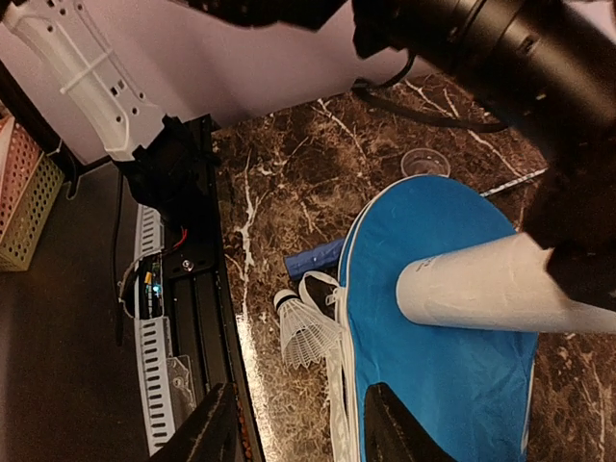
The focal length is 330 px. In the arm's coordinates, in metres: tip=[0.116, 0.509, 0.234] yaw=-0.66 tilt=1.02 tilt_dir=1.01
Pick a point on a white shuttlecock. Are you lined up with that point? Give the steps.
White shuttlecock: pixel (309, 334)
Going straight down, the gripper lands at: (337, 412)
Gap right in the image ~ -0.022 m
Gap up in the image ~ 0.074 m
Image right, in the arm's axes = (cos(yaw), sin(yaw)) = (cos(-0.66), sin(-0.66)) = (0.790, -0.613)
Image up, in the arm's axes = (-sin(yaw), cos(yaw)) = (0.613, 0.790)
Move = gap right * image right + gap up * image up = -0.022 * (0.790, -0.613) + 0.074 * (0.613, 0.790) = (0.028, 0.072) m
New position = tip + move = (0.116, 0.509) + (0.028, 0.072) = (0.144, 0.581) m
Length of the move = sqrt(0.028**2 + 0.072**2) = 0.077 m
Lined up (within 0.02 m)? 0.077 >= 0.02, so no
